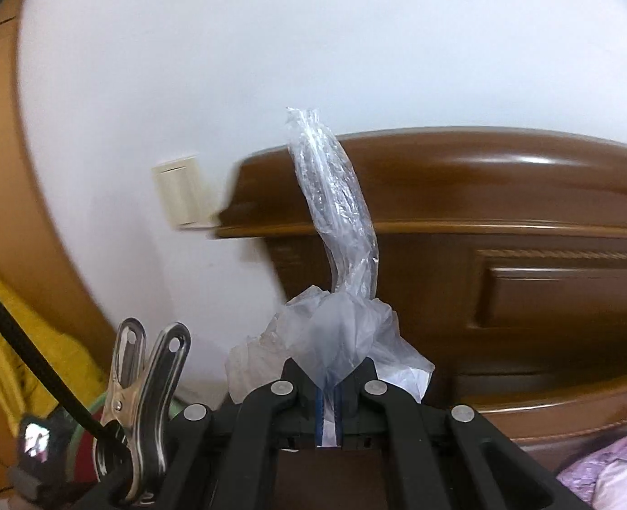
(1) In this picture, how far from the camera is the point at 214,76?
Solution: 9.6in
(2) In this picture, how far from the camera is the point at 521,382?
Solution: 9.3in
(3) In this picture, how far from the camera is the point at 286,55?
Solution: 8.6in
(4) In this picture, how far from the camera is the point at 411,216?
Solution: 7.1in
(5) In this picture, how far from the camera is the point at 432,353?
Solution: 10.8in
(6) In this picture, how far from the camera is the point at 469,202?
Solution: 6.5in
